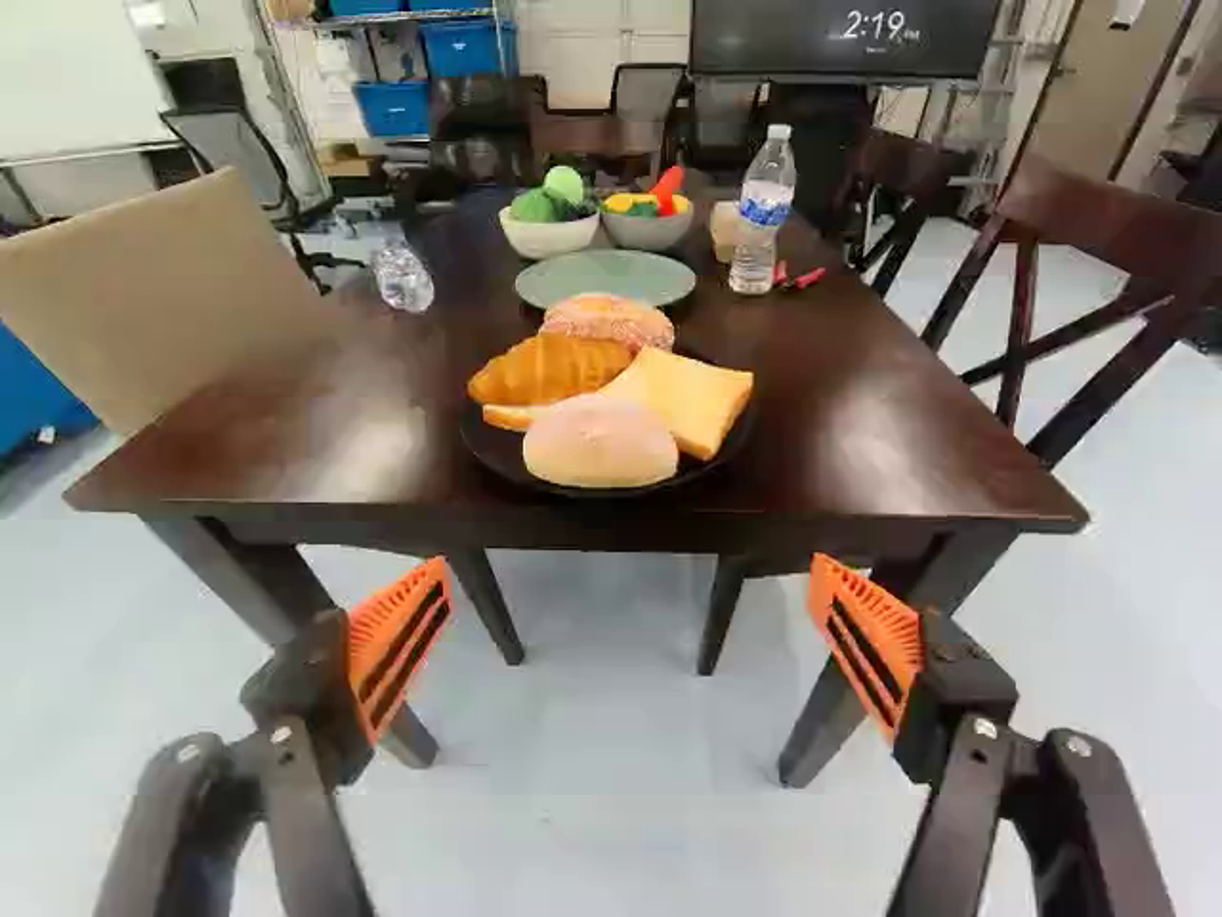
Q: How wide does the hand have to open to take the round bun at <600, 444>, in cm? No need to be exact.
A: 7 centimeters
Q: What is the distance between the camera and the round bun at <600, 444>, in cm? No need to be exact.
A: 31 centimeters
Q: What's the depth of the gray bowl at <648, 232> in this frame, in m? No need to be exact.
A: 0.73 meters
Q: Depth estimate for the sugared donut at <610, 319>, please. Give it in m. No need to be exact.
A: 0.43 meters
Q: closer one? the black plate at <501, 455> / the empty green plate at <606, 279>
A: the black plate
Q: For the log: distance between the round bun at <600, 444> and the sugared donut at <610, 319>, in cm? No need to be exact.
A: 18 centimeters
